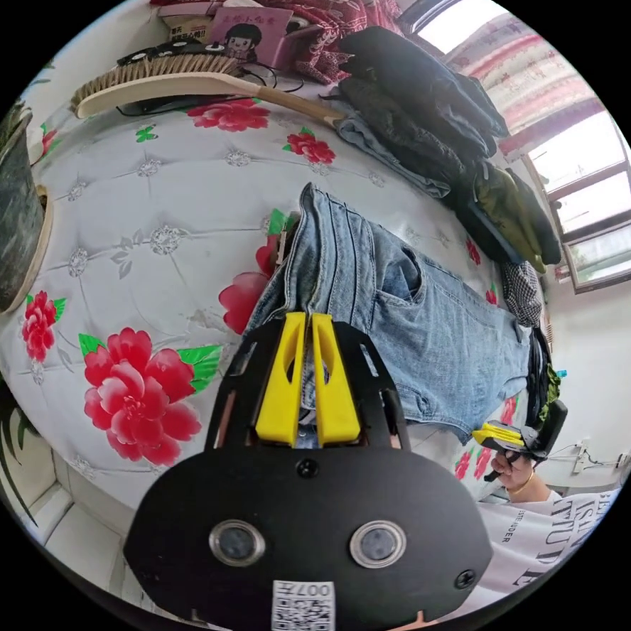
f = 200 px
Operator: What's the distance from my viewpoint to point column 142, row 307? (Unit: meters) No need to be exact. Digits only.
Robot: 0.16
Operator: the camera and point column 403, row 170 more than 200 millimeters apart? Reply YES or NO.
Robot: YES
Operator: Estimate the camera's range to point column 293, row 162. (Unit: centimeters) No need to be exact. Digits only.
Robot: 26
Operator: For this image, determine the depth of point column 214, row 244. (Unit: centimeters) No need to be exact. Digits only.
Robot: 20
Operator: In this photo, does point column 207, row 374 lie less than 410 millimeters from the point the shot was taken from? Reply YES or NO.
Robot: YES
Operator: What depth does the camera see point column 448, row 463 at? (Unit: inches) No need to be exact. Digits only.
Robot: 13
